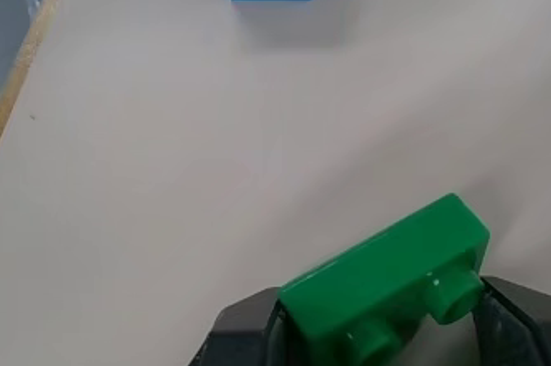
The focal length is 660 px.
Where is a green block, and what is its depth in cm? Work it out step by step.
Position in the image: (385, 290)
Edges: (297, 345), (488, 238)
Apparent size = √((488 − 297)² + (345 − 238)²) = 219 px
Actual size ≈ 3.1 cm
Depth = focal length × actual size ÷ apparent size = 660 × 3.1 ÷ 219 = 9.3 cm
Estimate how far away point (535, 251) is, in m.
0.110
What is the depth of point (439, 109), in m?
0.128
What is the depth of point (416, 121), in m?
0.127
